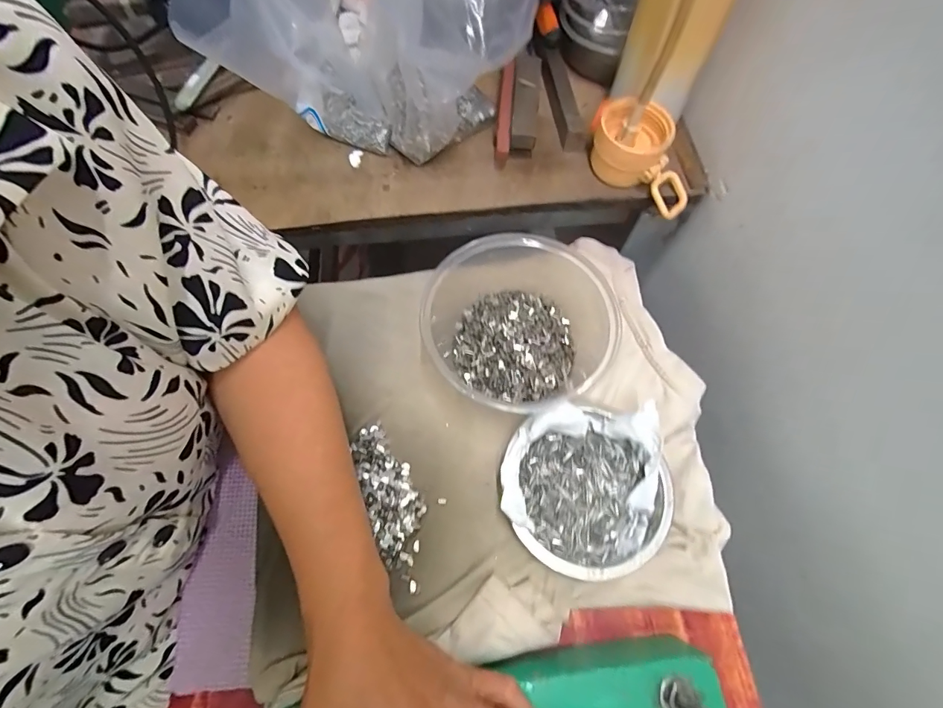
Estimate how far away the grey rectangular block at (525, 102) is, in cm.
41.6
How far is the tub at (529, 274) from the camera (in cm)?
33.6
